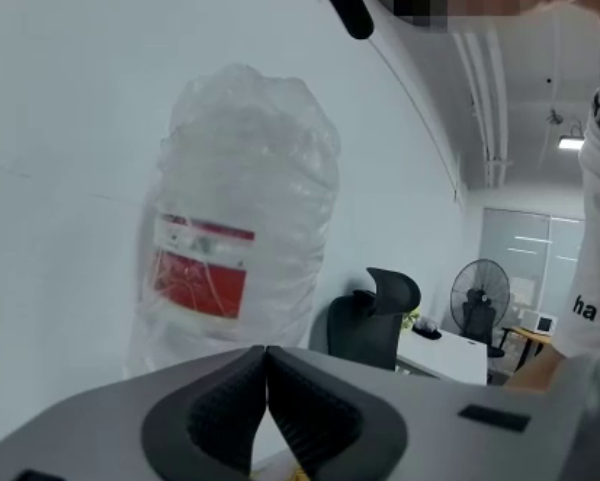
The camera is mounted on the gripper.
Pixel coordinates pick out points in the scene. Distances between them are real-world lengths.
The straight-line distance between point column 355, row 71 and point column 253, row 105 is 30.4 in.
The camera depth at point column 355, row 71 is 28.1 in.
Measured from the camera, point column 253, row 105 is 7.5 in away.
The camera depth at point column 244, row 157 is 7.6 in.
Measured from the camera, point column 60, row 201 is 8.8 in away.
In this photo, of point column 315, row 95 and point column 413, row 57, the one closer to the camera is point column 315, row 95.
Taking depth into account, point column 315, row 95 and point column 60, row 201 are 26.6 in apart.
